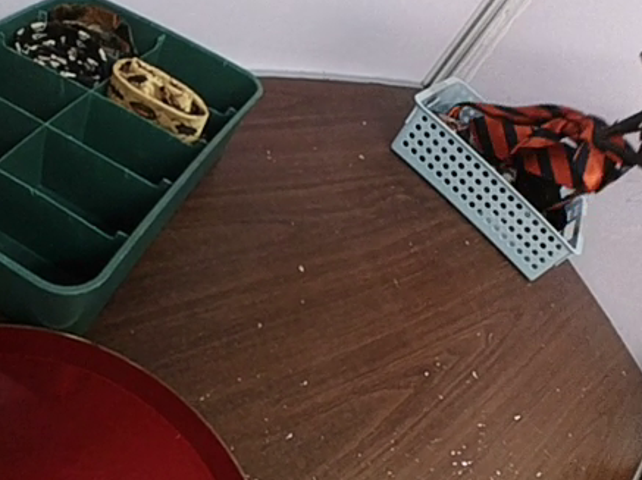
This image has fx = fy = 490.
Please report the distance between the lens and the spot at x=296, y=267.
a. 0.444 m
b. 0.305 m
a. 0.444 m
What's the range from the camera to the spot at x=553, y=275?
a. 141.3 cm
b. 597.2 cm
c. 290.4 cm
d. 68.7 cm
d. 68.7 cm
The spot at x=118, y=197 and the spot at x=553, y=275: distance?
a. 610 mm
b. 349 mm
a. 610 mm
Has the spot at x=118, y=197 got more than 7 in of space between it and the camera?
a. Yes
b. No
a. Yes
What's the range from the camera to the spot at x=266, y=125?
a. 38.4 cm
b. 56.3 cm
b. 56.3 cm
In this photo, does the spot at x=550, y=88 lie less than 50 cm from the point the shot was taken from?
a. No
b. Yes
a. No
